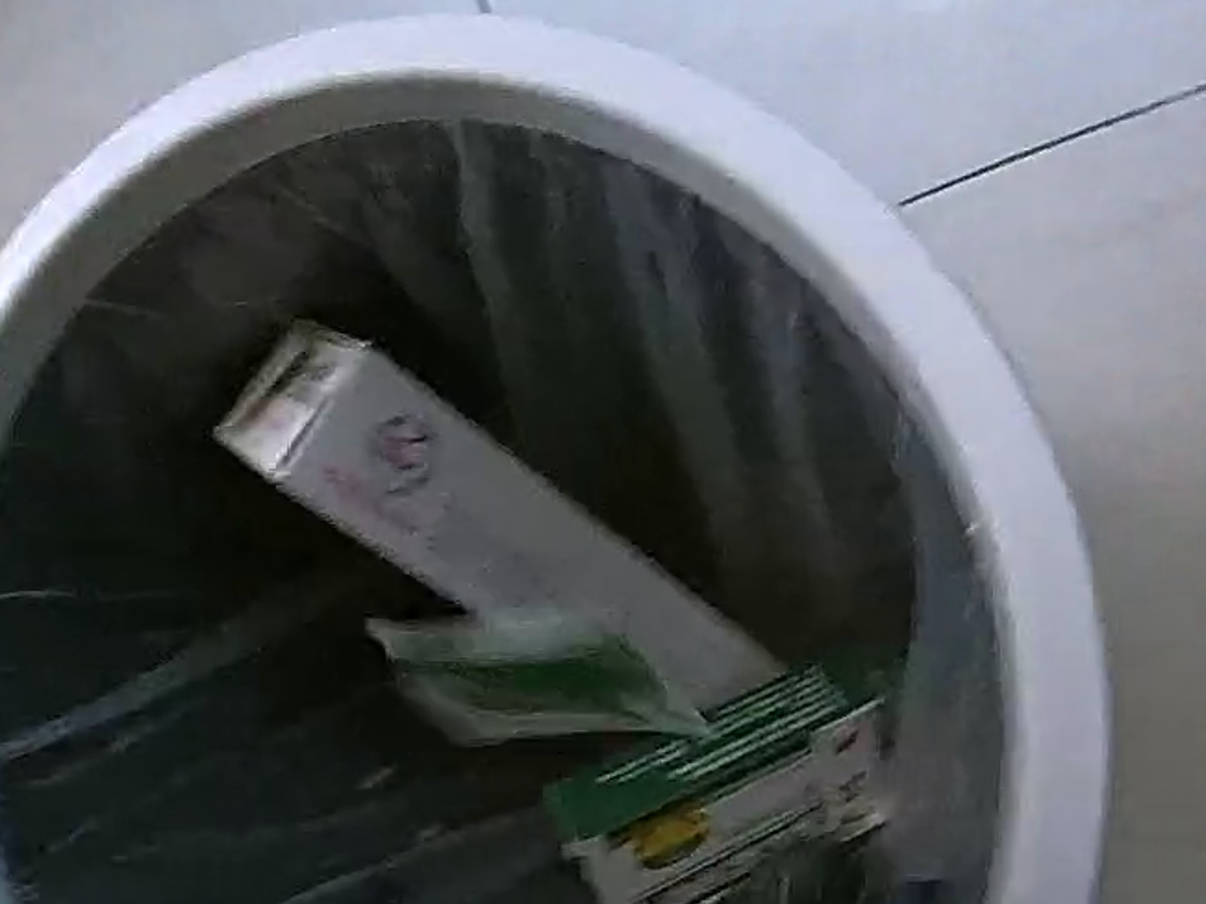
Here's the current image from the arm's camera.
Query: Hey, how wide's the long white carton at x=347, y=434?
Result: around 3.3 centimeters
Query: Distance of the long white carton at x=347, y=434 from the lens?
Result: around 21.9 centimeters
